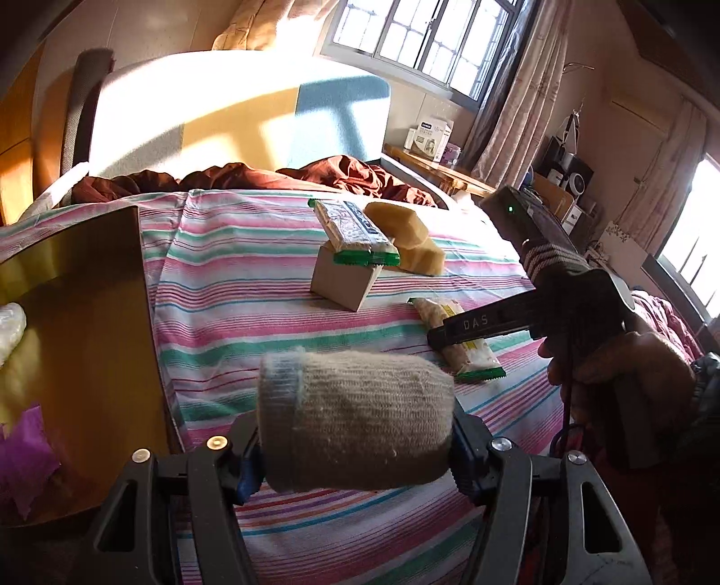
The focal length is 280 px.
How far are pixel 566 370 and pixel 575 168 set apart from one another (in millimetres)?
2632

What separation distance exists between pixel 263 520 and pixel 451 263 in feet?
1.319

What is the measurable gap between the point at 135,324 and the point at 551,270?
27.0cm

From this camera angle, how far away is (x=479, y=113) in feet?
4.122

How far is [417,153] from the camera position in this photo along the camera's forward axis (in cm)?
119.4

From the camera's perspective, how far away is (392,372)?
0.295 ft

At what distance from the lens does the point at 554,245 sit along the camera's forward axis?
12.9 cm

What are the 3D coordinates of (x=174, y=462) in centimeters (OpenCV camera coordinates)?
(-5.8, 4.7, 6.4)

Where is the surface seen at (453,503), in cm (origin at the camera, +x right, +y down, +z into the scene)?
(6.3, 12.5, 14.4)

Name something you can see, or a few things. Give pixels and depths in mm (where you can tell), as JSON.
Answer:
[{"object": "purple wrapper", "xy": [23, 455]}, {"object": "rolled knit sock", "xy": [356, 419], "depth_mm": 77}, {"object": "striped cloth", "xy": [252, 288], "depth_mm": 240}, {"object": "gold tin", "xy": [90, 315]}]

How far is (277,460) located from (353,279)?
0.602 feet

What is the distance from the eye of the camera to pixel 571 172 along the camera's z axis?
1.629 m

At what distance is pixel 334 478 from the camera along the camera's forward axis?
7.4 centimetres

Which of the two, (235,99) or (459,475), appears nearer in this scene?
(459,475)

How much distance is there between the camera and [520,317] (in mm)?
142

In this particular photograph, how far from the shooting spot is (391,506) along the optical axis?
13.7 cm

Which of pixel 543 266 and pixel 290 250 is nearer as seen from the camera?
pixel 543 266

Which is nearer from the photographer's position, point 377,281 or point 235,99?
point 377,281
